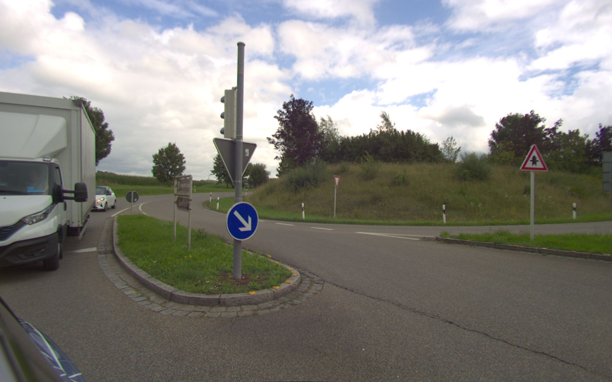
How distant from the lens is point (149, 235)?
29.2 feet

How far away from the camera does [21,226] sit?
5596 mm

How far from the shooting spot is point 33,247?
5.67m

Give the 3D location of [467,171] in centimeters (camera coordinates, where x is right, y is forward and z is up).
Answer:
(1304, 2490, 140)

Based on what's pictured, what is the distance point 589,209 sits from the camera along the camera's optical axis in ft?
81.8

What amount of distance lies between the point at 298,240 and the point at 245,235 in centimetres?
213

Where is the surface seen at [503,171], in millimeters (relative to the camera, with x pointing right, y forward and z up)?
(20138, 31665, 1796)

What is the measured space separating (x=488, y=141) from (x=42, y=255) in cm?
5307

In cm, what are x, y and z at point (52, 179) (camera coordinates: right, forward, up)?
(-587, 751, 25)

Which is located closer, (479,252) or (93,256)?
(93,256)

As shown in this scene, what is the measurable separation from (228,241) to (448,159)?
3254 cm

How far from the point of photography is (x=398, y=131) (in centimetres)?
3691

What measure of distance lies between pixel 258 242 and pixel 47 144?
5739 millimetres

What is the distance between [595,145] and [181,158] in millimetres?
68816

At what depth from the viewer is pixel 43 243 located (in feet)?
19.2

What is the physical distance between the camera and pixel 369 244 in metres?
9.59

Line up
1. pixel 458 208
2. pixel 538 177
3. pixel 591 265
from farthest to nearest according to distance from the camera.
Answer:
pixel 538 177 → pixel 458 208 → pixel 591 265

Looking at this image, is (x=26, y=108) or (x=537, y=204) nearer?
(x=26, y=108)

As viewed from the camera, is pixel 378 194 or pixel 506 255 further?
pixel 378 194

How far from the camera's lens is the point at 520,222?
56.4ft

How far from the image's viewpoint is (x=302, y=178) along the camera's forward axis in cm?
2911

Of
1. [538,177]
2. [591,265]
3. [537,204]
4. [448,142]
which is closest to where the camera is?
[591,265]

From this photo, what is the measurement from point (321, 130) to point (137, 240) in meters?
35.2
